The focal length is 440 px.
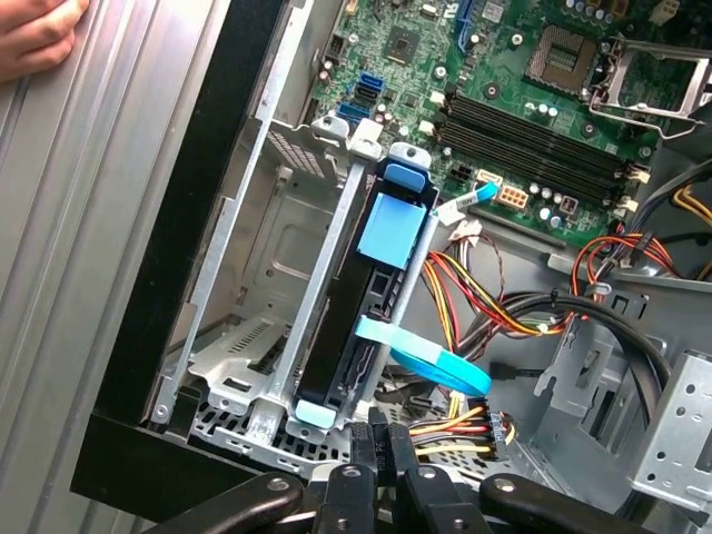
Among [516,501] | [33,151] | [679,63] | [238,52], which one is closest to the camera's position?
[516,501]

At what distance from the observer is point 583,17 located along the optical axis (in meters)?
0.304

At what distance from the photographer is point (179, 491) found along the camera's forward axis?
0.562ft

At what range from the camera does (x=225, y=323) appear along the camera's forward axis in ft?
1.054

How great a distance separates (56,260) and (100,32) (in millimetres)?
179

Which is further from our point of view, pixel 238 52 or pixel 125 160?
pixel 125 160

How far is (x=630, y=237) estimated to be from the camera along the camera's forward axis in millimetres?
290

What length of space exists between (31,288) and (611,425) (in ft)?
1.495

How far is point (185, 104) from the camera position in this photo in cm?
33.4

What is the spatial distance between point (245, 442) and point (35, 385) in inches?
10.92

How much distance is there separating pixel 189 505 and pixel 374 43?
29.8 cm

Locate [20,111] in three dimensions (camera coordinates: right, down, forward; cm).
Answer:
(-25.7, -12.4, 33.4)

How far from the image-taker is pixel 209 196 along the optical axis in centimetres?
16.3

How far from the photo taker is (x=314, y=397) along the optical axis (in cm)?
18.9

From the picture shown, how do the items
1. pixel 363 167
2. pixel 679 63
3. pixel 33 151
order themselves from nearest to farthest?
pixel 363 167 < pixel 679 63 < pixel 33 151

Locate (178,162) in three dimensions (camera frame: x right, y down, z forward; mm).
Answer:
(-66, -41, 162)

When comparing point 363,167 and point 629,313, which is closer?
point 363,167

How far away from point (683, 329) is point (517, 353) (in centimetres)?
12.3

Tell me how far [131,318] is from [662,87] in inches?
14.33

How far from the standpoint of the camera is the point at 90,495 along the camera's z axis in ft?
0.564

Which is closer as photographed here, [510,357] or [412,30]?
[412,30]

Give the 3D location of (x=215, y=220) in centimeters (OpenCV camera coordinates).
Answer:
(-5.4, -2.0, 16.9)

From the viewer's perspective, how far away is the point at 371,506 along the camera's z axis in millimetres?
90
